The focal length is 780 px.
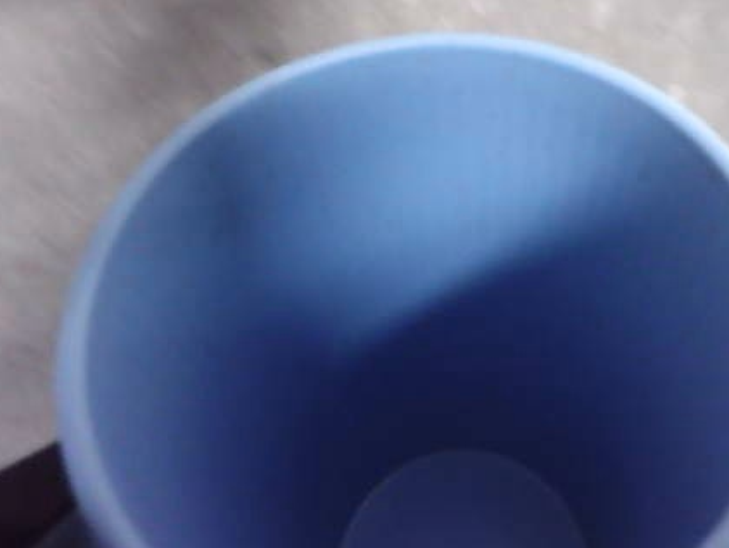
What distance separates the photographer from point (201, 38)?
0.716ft

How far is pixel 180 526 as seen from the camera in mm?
89

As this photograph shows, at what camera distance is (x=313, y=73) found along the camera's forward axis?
9.5 cm

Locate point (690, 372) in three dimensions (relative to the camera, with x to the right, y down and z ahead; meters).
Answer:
(0.042, 0.013, 0.097)

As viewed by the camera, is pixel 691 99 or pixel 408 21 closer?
pixel 408 21

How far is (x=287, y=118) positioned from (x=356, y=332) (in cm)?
4.3

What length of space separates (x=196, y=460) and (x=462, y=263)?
4.8cm

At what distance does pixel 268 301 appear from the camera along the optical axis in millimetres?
111

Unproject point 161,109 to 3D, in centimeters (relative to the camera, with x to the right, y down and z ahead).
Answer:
(-5.5, -4.5, 21.5)

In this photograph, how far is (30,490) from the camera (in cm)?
9.0

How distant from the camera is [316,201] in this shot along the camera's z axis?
0.107m

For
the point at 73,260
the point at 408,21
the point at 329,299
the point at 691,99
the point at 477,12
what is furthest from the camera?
the point at 691,99

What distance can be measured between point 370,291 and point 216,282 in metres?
0.029

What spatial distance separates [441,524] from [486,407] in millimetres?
25

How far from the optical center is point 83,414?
0.076 m

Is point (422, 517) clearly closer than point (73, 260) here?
Yes

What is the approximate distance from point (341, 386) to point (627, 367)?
0.048 meters

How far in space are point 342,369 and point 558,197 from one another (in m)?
0.047

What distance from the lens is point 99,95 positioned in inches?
8.00

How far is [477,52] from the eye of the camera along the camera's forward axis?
94 mm

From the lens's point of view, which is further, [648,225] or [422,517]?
[422,517]

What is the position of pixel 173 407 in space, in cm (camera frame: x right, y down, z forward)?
(-2.2, 1.5, 9.6)

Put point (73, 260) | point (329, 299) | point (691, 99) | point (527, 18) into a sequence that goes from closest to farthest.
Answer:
point (329, 299)
point (73, 260)
point (527, 18)
point (691, 99)
